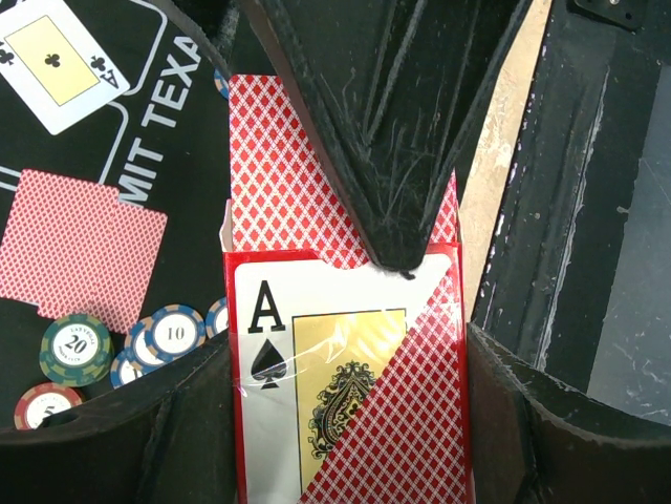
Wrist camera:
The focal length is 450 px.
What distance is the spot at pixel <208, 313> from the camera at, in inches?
In camera coordinates, the spot at pixel <208, 313> has a depth of 13 in.
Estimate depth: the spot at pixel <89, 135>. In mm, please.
From the lens, the spot at pixel <89, 135> is about 334 mm away.
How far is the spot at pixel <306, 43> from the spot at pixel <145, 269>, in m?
The 3D distance between the spot at pixel <306, 43> and the spot at pixel <145, 269> comes to 0.27 m.
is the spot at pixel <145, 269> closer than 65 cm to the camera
yes
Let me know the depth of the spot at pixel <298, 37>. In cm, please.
From the viewpoint of this photo, the spot at pixel <298, 37> is 9 cm away.
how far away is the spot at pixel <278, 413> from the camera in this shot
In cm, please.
The spot at pixel <278, 413> is at a depth of 11 cm.
